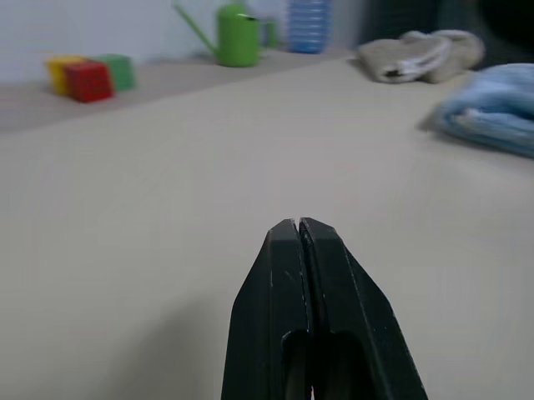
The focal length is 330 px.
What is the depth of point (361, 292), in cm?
6.6
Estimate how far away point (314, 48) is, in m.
0.69
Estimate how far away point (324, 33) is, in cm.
68.2
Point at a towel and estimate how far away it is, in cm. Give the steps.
Position in the image: (394, 62)
Opposite edges: (363, 62), (446, 57)
Size in the image = √((446 - 363)² + (62 - 57)²) = 83 px
True size ≈ 12.1 cm
Depth = focal length · true size / size in the image = 330 · 12.1 / 83 = 48.1 cm
